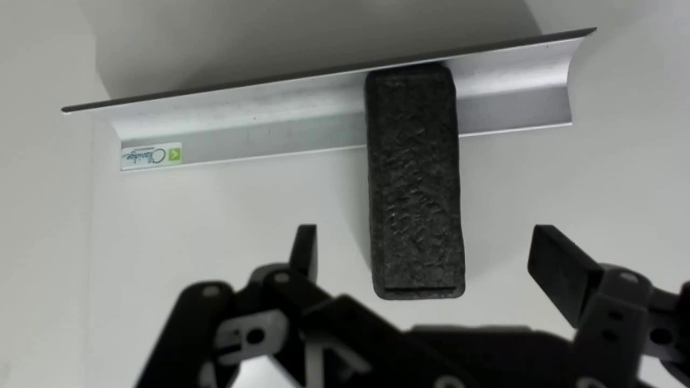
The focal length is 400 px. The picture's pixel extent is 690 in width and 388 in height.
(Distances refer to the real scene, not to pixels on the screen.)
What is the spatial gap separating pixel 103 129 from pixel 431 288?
0.28 meters

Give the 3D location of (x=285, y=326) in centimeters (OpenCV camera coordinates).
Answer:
(-1.8, 3.8, 11.3)

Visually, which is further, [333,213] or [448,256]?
[333,213]

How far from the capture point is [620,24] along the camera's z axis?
0.24m

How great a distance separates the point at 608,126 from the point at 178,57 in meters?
0.30

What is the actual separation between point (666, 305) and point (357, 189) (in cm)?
17.7

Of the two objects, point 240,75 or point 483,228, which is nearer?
point 483,228

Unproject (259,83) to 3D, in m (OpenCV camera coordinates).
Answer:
(-0.050, -0.063, 0.224)

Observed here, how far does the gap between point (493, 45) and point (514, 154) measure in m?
0.07

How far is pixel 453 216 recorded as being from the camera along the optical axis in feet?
0.70

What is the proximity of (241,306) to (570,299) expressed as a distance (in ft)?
0.35

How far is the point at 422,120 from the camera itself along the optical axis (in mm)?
214

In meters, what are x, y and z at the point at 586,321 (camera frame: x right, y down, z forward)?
(0.054, 0.028, 0.089)

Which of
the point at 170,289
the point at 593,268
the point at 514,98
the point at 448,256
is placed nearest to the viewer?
the point at 593,268

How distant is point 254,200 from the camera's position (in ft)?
0.92

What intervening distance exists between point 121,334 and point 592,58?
0.37 metres

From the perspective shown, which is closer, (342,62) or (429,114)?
(429,114)

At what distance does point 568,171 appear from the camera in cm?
23.5

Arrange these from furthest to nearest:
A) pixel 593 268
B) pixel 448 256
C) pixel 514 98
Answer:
pixel 514 98 > pixel 448 256 > pixel 593 268

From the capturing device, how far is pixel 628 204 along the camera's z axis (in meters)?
0.23

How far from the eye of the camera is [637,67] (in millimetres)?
234

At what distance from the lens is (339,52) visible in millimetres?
277

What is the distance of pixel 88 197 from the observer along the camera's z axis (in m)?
0.31
